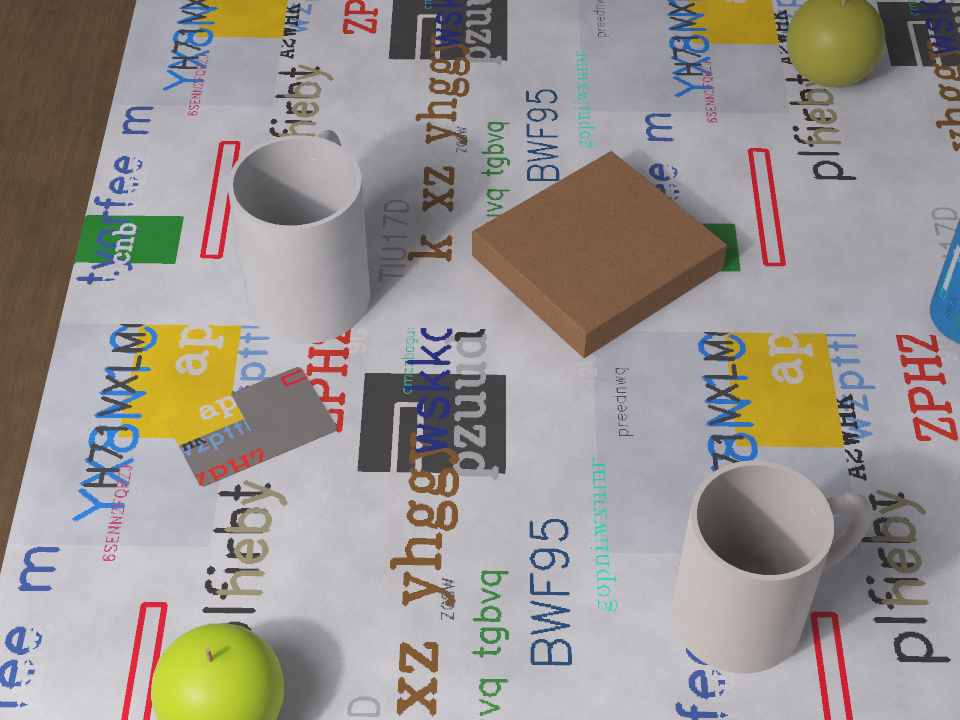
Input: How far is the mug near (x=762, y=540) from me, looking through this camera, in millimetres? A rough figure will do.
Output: ~838 millimeters
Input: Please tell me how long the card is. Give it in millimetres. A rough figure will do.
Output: ~85 millimeters
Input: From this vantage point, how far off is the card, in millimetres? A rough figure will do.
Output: ~917 millimeters
